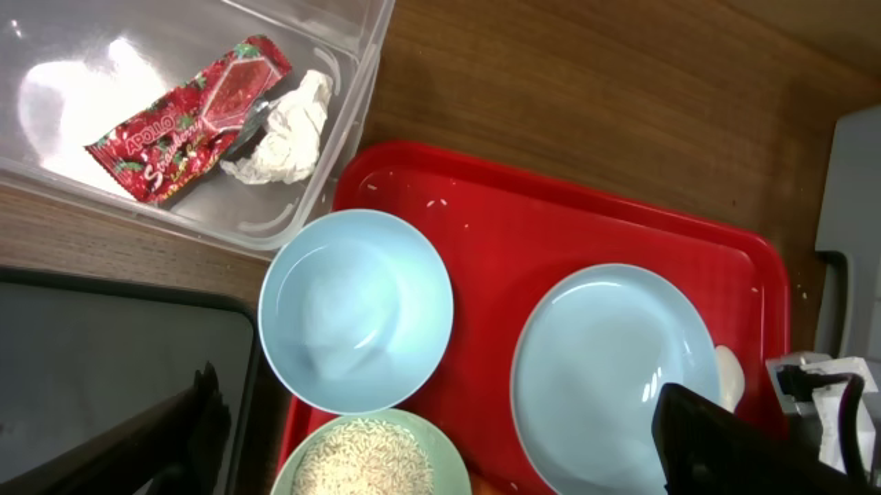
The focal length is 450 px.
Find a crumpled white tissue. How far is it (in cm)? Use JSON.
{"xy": [282, 131], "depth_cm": 29.2}
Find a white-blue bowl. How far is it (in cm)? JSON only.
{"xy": [355, 310], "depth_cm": 30.9}
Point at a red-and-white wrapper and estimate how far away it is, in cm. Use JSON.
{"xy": [194, 116], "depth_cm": 29.1}
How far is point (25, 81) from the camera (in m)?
0.283
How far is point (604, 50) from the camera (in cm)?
40.7
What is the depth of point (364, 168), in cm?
32.5
